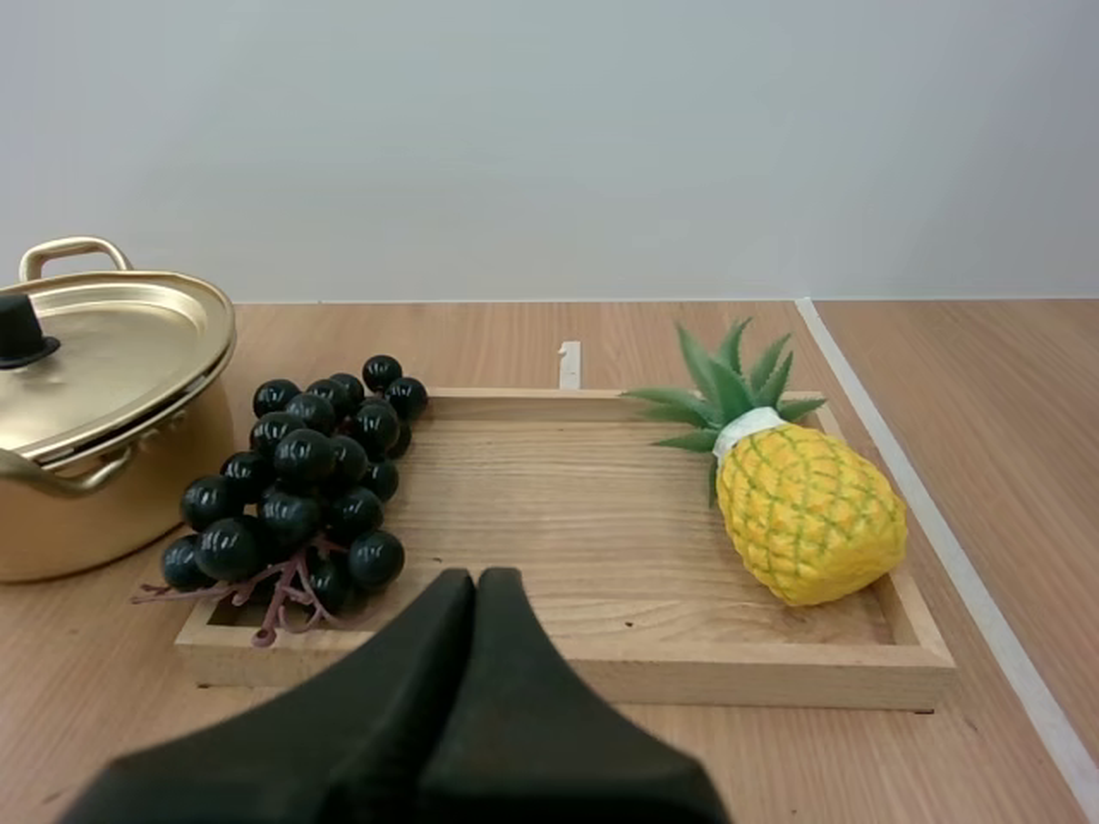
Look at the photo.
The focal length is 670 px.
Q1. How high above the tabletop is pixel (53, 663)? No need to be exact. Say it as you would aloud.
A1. Zero millimetres

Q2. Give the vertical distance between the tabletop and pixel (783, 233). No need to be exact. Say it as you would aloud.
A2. Forty-eight millimetres

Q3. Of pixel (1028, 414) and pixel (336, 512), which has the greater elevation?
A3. Pixel (336, 512)

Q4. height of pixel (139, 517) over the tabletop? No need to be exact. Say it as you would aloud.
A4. Twenty-one millimetres

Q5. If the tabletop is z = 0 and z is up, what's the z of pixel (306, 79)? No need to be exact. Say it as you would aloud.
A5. One hundred fifty millimetres

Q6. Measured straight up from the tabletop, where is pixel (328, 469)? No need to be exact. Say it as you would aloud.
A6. Sixty-four millimetres

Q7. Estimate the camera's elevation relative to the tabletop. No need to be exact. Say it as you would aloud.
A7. Two hundred seventeen millimetres

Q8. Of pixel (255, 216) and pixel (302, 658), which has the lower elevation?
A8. Pixel (302, 658)

